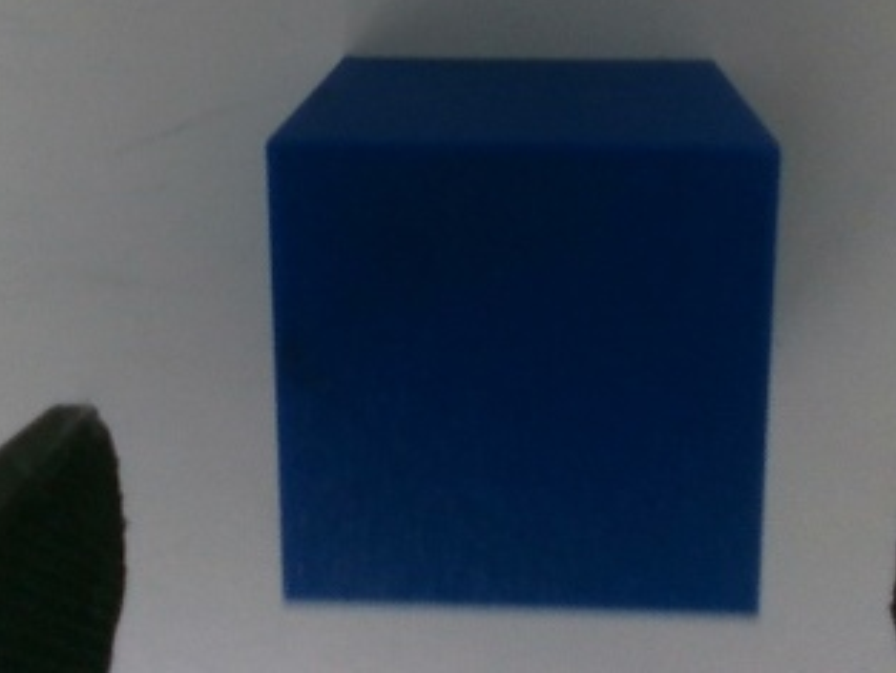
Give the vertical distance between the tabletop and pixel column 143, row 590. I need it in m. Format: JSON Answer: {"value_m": 0.000}
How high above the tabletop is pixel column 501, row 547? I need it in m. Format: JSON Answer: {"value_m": 0.048}
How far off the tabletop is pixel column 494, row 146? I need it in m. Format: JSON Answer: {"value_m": 0.047}
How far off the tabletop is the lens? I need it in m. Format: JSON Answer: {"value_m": 0.166}
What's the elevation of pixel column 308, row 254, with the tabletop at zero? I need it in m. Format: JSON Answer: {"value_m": 0.048}
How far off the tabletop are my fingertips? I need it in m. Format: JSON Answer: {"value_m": 0.058}
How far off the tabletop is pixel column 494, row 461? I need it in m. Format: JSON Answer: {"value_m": 0.047}
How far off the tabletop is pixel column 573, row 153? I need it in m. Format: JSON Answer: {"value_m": 0.047}
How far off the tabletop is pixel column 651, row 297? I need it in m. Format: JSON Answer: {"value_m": 0.048}
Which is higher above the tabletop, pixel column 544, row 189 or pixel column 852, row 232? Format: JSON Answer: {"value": "pixel column 544, row 189"}
